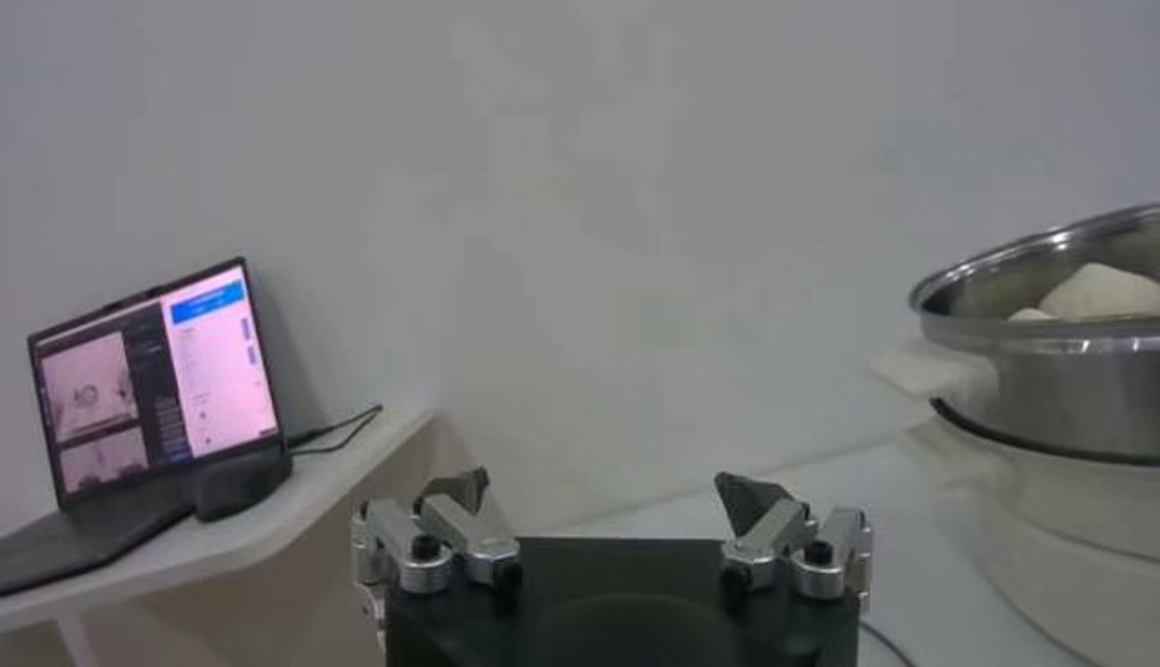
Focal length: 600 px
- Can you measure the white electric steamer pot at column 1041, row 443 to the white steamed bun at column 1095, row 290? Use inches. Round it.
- About 7 inches.
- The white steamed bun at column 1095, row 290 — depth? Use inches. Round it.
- About 16 inches.
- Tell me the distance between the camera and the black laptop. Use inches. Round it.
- About 31 inches.
